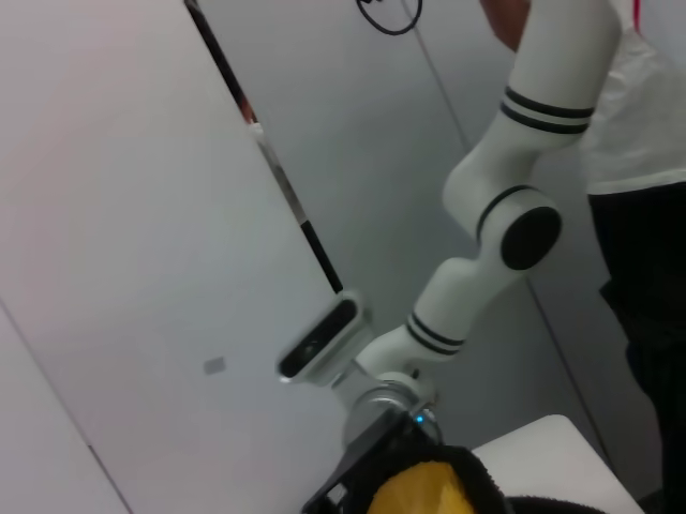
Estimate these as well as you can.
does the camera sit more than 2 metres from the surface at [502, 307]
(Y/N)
N

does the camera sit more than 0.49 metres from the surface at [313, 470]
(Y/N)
Y

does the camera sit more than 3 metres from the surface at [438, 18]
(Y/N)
N

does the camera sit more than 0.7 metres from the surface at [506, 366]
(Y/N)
Y

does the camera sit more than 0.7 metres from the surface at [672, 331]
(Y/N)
Y

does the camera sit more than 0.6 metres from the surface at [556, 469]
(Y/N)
Y

